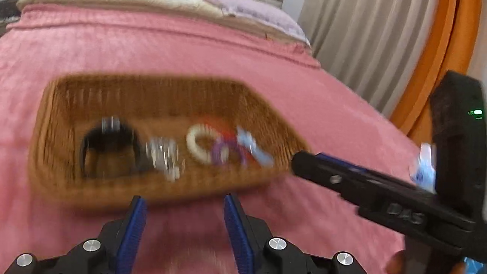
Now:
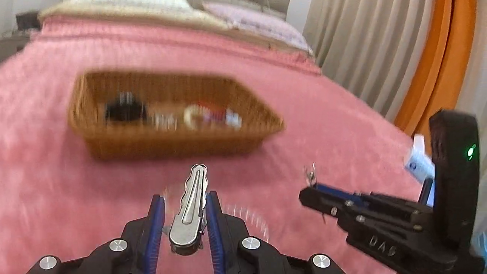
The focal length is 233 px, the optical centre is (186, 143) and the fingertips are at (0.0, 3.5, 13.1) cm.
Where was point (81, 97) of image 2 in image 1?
[46, 126]
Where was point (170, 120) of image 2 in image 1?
[170, 147]
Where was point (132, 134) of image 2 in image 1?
[123, 195]
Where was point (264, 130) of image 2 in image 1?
[285, 156]
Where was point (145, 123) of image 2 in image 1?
[138, 155]
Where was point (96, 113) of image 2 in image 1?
[72, 136]
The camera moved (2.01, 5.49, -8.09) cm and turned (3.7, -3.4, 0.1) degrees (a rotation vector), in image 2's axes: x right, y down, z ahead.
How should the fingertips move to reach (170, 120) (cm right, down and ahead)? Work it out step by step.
Match in image 1: (170, 147)
Lens distortion: small
Without the rotation = (170, 147) rotated by (-3.7, 3.4, -0.1) degrees = (184, 162)
Shift in y = 162 - 120 = 42 px
Pixels from centre = 162 - 143 = 19 px
Depth = (focal length × move down - pixels from centre × move ahead) / shift = (233 × 5.49 - 19 × (-8.09)) / 42 = (1279.17 - (-153.71)) / 42 = 1432.88 / 42 = 34.1 cm
Right of the camera = (x - centre x) × depth / focal length = (170 - 186) × 34.1 / 233 = -2.3 cm
Down from the camera = (y - centre y) × depth / focal length = (120 - 143) × 34.1 / 233 = -3.4 cm
From the fingertips = (right, down, depth) - fingertips = (-2.3, -3.4, 34.1) - (0.0, 3.5, 13.1) = (-2.3, -6.9, 21.0) cm
Between the fingers? no
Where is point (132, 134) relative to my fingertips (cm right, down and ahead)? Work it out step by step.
Match in image 1: (123, 195)
Lens distortion: small
Without the rotation = (123, 195) rotated by (-3.7, 3.4, -0.1) degrees = (137, 210)
Shift in y = 210 - 134 = 76 px
Pixels from centre = 210 - 143 = 67 px
Depth = (focal length × move down - pixels from centre × move ahead) / shift = (233 × 5.49 - 67 × (-8.09)) / 76 = (1279.17 - (-542.03)) / 76 = 1821.2 / 76 = 24.0 cm
Right of the camera = (x - centre x) × depth / focal length = (132 - 186) × 24.0 / 233 = -5.6 cm
Down from the camera = (y - centre y) × depth / focal length = (134 - 143) × 24.0 / 233 = -0.9 cm
From the fingertips = (right, down, depth) - fingertips = (-5.6, -0.9, 24.0) - (0.0, 3.5, 13.1) = (-5.6, -4.4, 10.9) cm
Between the fingers? no
